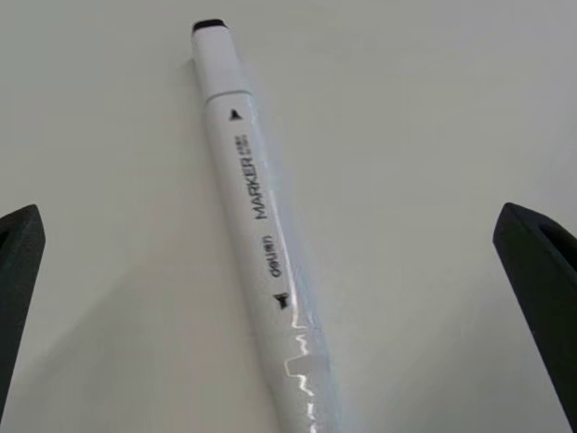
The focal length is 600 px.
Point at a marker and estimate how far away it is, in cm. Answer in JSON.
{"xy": [291, 341], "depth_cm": 14.7}
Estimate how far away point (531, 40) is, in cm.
21.6
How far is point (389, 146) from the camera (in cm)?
19.3
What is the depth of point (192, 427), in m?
0.149
